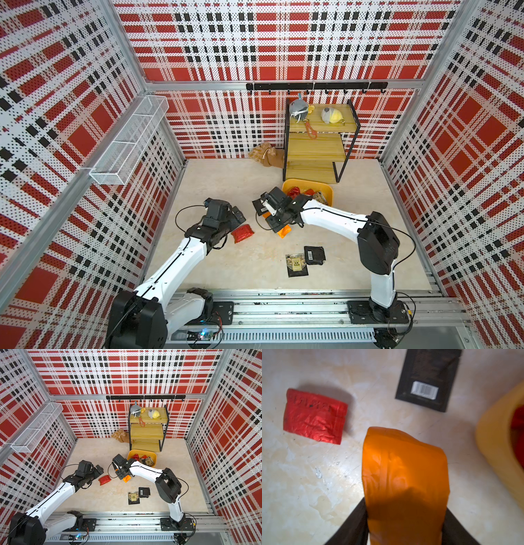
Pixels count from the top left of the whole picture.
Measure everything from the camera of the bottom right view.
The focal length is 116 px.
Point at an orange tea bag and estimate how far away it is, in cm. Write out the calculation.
Location: (404, 467)
Edge pixels: (363, 485), (449, 485)
Span in pixels = 449 - 363 = 86 px
True span ~ 5.2 cm
Depth = focal length * true span / span in pixels = 116 * 5.2 / 86 = 7.0 cm
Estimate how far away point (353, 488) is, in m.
0.178
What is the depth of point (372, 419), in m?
0.177
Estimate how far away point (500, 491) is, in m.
0.180
